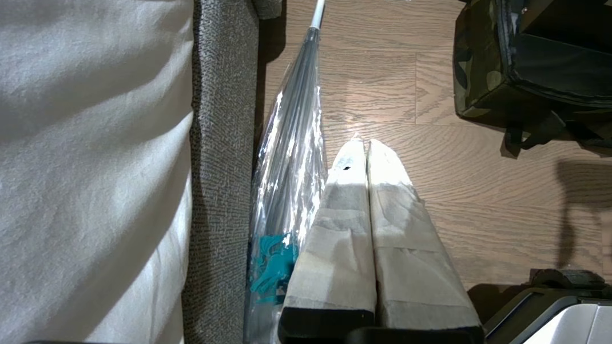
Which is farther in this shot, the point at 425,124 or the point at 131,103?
the point at 425,124

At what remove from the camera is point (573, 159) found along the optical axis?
0.601m

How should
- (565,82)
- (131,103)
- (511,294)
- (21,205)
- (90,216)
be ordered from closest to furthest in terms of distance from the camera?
(21,205)
(90,216)
(131,103)
(565,82)
(511,294)

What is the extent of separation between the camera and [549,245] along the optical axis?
1.929 ft

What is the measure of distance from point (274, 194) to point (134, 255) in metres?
0.343

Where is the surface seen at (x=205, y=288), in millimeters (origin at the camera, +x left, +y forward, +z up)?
(93, 349, -108)

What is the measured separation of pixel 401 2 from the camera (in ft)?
2.154

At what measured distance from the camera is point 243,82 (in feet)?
1.511

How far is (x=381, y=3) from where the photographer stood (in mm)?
659

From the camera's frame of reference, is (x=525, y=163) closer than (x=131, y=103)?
No

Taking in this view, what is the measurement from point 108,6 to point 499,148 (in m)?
0.600

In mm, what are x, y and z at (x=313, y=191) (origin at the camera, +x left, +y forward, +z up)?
(-11, 570, -29)

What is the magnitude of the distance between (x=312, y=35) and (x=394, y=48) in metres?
0.148

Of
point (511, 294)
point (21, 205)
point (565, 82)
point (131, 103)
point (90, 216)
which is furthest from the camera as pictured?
point (511, 294)

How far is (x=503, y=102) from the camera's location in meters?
0.515

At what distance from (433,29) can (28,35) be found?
0.631 m

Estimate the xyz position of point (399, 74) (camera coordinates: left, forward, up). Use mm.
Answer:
(-164, 643, 173)

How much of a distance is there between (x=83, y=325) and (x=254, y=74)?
0.398 metres

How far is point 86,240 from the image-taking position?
0.187 metres

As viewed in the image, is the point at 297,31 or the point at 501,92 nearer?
the point at 501,92

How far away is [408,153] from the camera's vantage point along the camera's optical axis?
62.7 cm

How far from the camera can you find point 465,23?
0.593m

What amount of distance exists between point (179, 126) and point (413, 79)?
468mm
